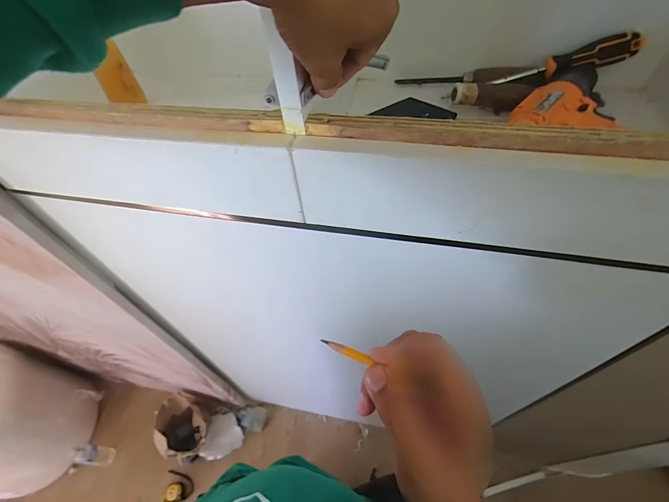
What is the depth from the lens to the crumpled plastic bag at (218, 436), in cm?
134.1
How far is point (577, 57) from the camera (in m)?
0.43
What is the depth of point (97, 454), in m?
1.24
